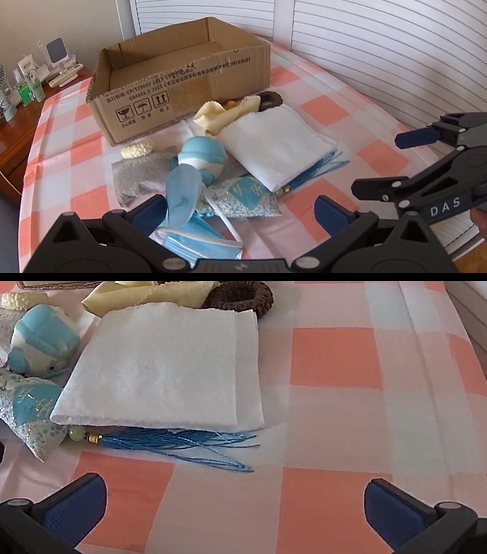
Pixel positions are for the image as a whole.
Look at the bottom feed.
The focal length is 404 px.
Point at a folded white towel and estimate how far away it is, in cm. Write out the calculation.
Pixel: (170, 367)
Opposite edges: (78, 360), (258, 370)
Size in the image = √((258 − 78)² + (370 − 360)²) = 180 px
True size ≈ 11.1 cm
Depth = focal length × true size ÷ size in the image = 404 × 11.1 ÷ 180 = 24.9 cm
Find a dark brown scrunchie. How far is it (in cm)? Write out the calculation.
Pixel: (243, 295)
Opposite edges: (211, 290), (273, 302)
Size in the image = √((273 − 211)² + (302 − 290)²) = 63 px
True size ≈ 4.6 cm
Depth = focal length × true size ÷ size in the image = 404 × 4.6 ÷ 63 = 29.5 cm
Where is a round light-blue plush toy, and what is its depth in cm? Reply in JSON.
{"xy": [46, 344], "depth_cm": 23.4}
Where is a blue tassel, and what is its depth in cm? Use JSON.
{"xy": [181, 446], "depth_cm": 21.2}
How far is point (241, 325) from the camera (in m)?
0.26
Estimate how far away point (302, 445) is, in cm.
20.6
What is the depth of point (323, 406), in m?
0.22
